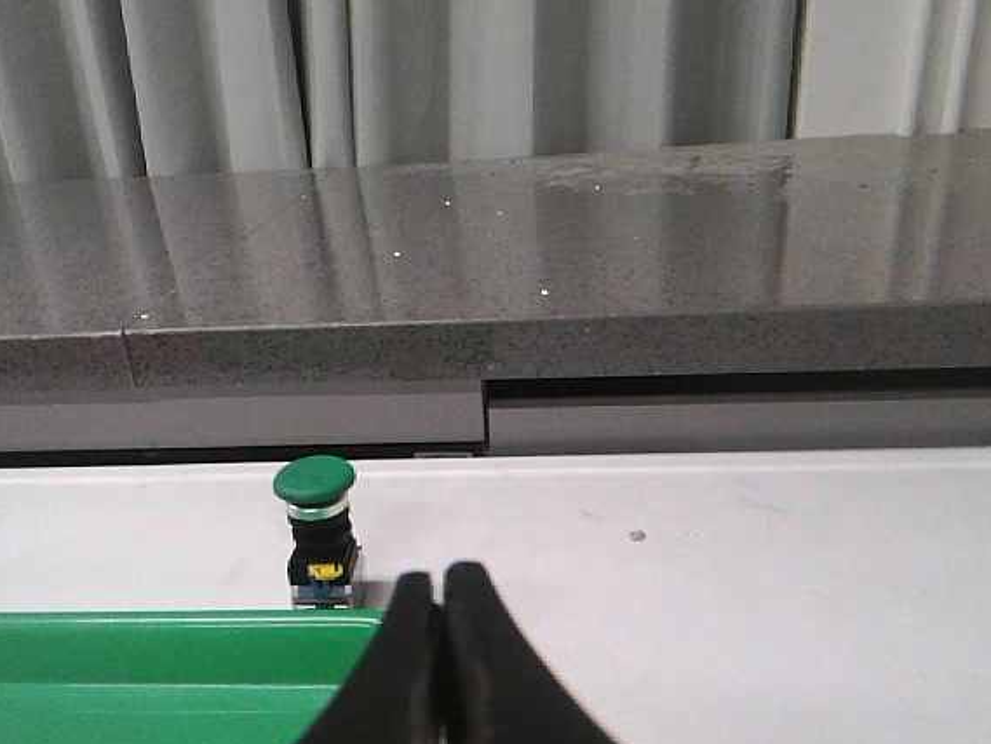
how far left-right is the green button relative to the hand
It's 2.3 inches to the left.
gripper pushed 20 inches where it points... still short of the green button?
no
